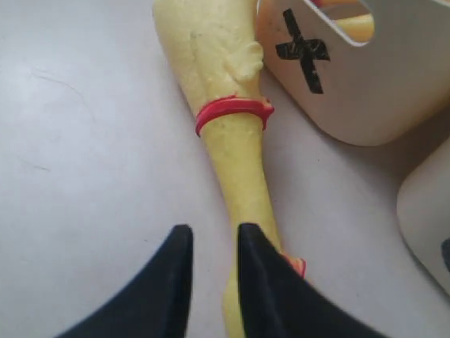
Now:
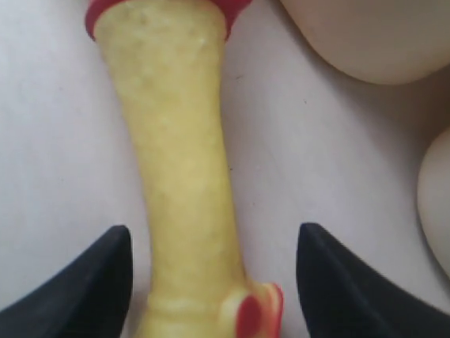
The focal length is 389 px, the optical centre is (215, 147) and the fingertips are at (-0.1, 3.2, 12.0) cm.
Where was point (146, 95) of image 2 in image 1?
[226, 159]
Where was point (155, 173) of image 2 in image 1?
[233, 195]
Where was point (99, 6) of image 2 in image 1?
[202, 121]
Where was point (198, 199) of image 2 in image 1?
[253, 205]
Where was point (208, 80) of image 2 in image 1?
[254, 149]
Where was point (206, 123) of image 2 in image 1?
[255, 170]
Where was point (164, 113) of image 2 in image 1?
[234, 166]
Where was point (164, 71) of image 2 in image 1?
[234, 147]
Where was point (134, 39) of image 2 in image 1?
[219, 134]
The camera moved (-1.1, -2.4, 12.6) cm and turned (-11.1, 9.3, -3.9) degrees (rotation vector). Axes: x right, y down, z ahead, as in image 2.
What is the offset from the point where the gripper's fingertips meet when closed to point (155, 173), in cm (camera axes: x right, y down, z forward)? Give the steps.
In image 1: (233, 195)
Lens distortion: small
Corrected for the turn = (233, 195) rotated by (11.1, -9.3, 3.9) degrees = (169, 118)
Parallax in y = 118 - 173 = -55 px
Pixels from centre = 118 - 147 = -29 px
Depth = (focal length * move down - pixels from centre * move ahead) / parallax = (389 * (-2.4) - (-29) * 12.6) / (-55) = (-933.6 - (-365.4)) / (-55) = -568.2 / (-55) = 10.3 cm
Right of the camera = (x - centre x) * depth / focal length = (155 - 215) * 10.3 / 389 = -1.6 cm
Down from the camera = (y - centre y) * depth / focal length = (173 - 147) * 10.3 / 389 = 0.7 cm
Offset = (right, down, depth) - fingertips = (-1.6, 0.7, 10.3) - (-0.1, 3.2, 12.0) = (-1.5, -2.5, -1.7) cm
Between the fingers? no
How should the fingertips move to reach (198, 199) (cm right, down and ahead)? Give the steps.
In image 1: (253, 205)
Lens distortion: small
Corrected for the turn = (253, 205) rotated by (11.1, -9.3, 3.9) degrees = (188, 129)
Parallax in y = 129 - 199 = -70 px
Pixels from centre = 129 - 147 = -18 px
Depth = (focal length * move down - pixels from centre * move ahead) / parallax = (389 * (-2.4) - (-18) * 12.6) / (-70) = (-933.6 - (-226.8)) / (-70) = -706.8 / (-70) = 10.1 cm
Right of the camera = (x - centre x) * depth / focal length = (198 - 215) * 10.1 / 389 = -0.4 cm
Down from the camera = (y - centre y) * depth / focal length = (199 - 147) * 10.1 / 389 = 1.4 cm
Offset = (right, down, depth) - fingertips = (-0.4, 1.4, 10.1) - (-0.1, 3.2, 12.0) = (-0.3, -1.8, -1.9) cm
Between the fingers? no
